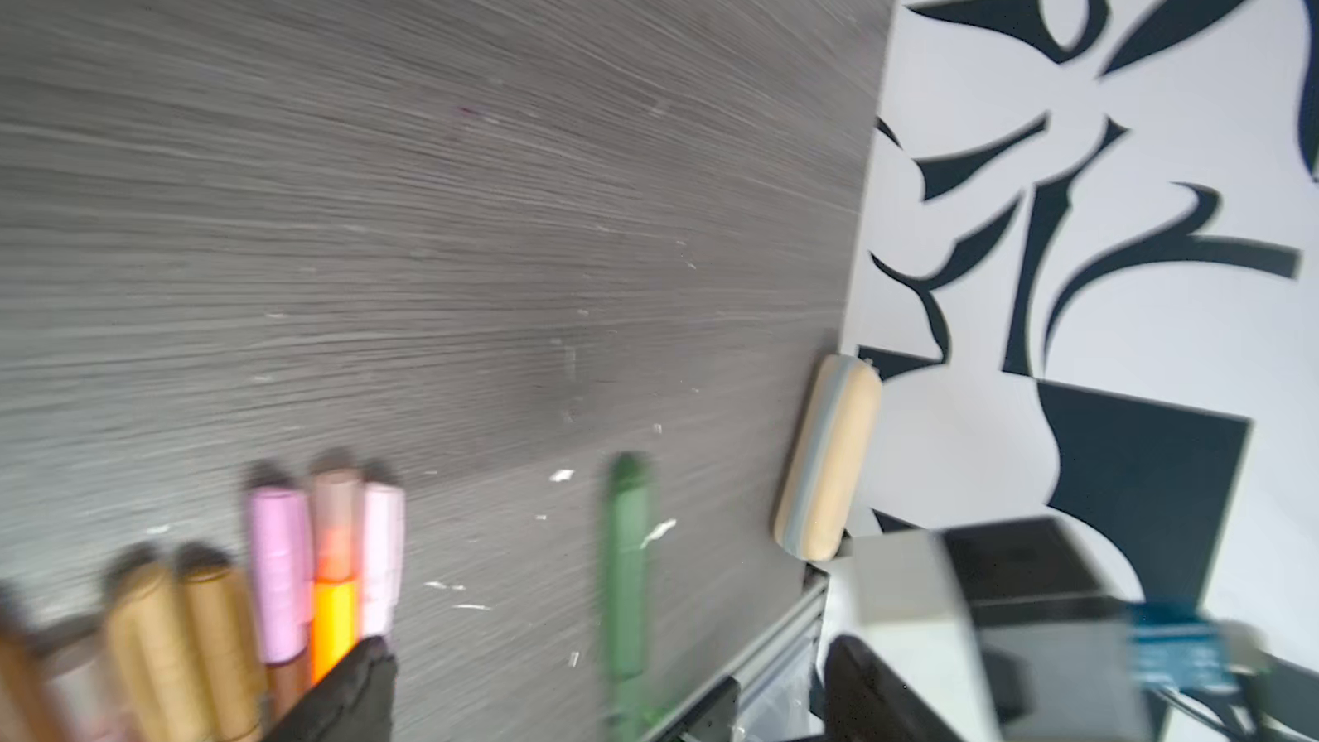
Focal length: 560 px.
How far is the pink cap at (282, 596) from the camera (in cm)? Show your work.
Physical span ≈ 6.1 cm
Endpoints: (279, 488), (285, 662)
Span in pixels = √((285 - 279)² + (662 - 488)²) = 174 px
Distance from the camera = focal length × physical span / span in pixels = 560 × 6.1 / 174 = 19.6 cm
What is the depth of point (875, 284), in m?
0.60
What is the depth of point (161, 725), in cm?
17.0
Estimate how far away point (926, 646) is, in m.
0.11
